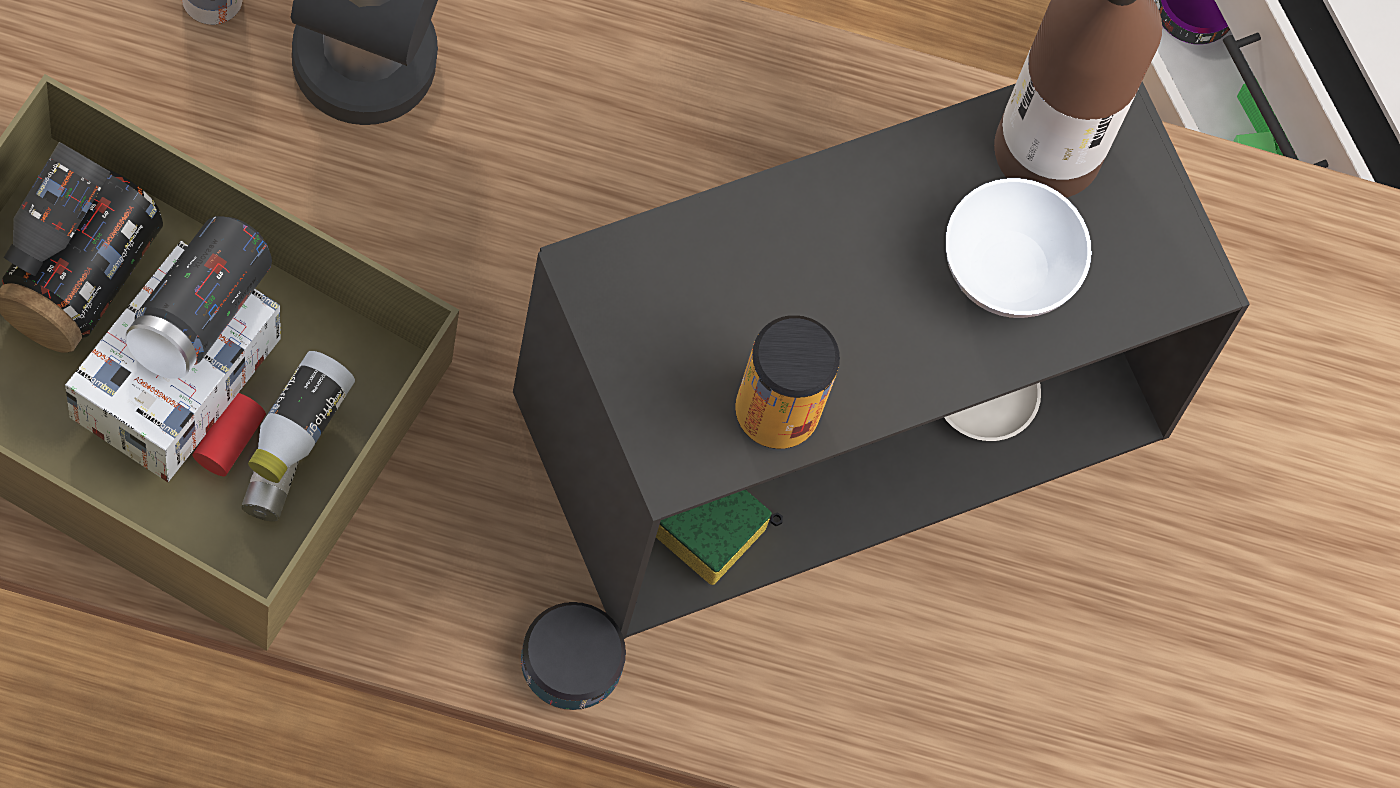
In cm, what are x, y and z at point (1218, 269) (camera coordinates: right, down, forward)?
(41.1, -9.9, 341.8)

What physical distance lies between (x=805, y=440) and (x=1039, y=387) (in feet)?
1.323

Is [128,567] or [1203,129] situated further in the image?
[1203,129]

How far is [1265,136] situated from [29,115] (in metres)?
1.360

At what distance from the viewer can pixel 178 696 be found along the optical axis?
4.460 meters

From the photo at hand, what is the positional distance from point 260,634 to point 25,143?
468 mm

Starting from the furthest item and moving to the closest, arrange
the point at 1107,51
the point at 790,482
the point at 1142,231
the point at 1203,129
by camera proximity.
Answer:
the point at 1203,129 → the point at 790,482 → the point at 1142,231 → the point at 1107,51

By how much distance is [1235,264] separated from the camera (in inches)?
148.20

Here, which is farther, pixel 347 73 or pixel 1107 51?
pixel 347 73

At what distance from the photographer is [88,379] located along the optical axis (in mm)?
3510

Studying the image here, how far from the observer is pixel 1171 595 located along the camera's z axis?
143.71 inches

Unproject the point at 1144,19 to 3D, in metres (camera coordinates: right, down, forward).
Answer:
(0.329, -0.277, 3.189)

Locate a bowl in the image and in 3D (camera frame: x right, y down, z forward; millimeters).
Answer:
[1017,248], at (251, -115, 3402)

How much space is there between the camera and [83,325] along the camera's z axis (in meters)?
3.570

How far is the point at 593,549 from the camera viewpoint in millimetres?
3552

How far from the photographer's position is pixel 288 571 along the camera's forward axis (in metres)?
3.450

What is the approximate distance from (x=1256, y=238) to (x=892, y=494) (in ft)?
1.354

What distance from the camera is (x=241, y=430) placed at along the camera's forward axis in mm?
3580
